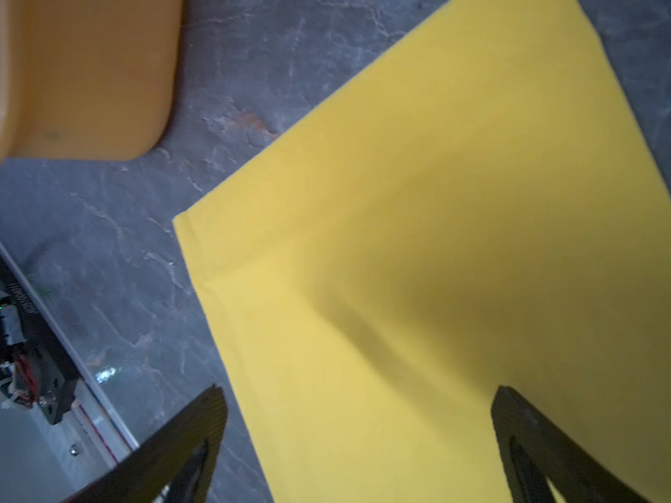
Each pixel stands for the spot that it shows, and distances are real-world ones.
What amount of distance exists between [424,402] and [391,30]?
0.137 meters

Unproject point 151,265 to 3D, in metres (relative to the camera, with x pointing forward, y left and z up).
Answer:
(0.195, 0.118, -0.008)

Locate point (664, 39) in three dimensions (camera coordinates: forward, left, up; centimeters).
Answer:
(6.8, -8.9, 5.4)

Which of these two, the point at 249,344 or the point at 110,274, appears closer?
the point at 249,344

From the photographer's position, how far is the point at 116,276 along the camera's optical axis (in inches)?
8.54

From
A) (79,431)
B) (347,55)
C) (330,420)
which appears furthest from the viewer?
(79,431)

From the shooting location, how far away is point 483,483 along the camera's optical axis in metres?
0.108

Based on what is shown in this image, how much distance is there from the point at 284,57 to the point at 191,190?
0.284 feet

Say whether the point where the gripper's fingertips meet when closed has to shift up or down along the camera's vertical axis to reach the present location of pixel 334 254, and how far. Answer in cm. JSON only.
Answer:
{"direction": "up", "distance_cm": 4.6}

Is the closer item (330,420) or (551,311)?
(551,311)

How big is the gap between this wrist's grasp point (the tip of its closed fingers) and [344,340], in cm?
3.5

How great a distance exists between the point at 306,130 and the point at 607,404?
14.4 cm

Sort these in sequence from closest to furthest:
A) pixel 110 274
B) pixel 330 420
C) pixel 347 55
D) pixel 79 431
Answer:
pixel 347 55 → pixel 330 420 → pixel 110 274 → pixel 79 431

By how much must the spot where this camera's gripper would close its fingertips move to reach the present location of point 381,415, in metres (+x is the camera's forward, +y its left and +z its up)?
(0.030, -0.014, -0.020)

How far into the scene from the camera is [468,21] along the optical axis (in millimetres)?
88

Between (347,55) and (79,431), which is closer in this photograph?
(347,55)

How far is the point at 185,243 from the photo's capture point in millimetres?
173

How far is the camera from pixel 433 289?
107mm

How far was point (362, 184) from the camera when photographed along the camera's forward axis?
0.376ft

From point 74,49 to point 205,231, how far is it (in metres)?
0.083

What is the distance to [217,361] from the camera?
0.176m

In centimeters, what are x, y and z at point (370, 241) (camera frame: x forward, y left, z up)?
(11.6, -1.5, 0.4)

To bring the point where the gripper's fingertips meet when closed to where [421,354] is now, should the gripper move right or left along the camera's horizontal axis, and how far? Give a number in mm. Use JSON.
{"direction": "right", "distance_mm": 28}

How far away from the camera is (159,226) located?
18.5cm

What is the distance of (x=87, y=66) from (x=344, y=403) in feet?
0.551

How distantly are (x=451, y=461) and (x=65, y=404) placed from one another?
1.105 feet

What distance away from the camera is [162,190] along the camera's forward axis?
0.585 ft
